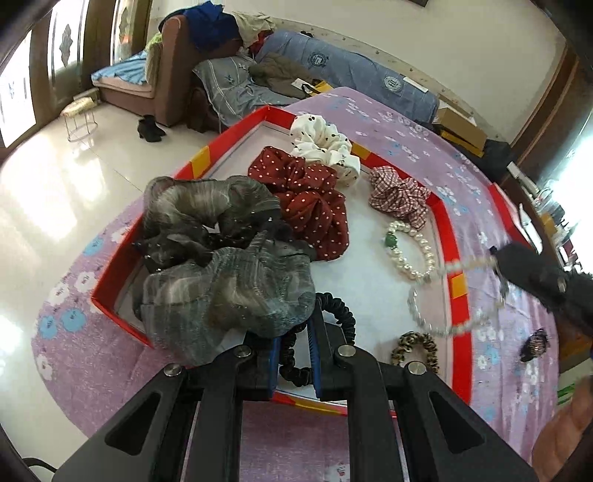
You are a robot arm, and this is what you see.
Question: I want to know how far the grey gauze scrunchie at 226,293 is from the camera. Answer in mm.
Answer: I'd say 79 mm.

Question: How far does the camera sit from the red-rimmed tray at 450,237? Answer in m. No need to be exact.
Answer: The camera is 0.23 m from the red-rimmed tray at 450,237.

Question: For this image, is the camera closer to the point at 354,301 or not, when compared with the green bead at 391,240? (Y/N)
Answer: Y

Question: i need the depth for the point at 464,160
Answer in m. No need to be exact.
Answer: Approximately 0.56 m.

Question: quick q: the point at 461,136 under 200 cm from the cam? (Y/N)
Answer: Y

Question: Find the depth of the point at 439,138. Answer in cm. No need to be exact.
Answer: The depth is 55 cm.

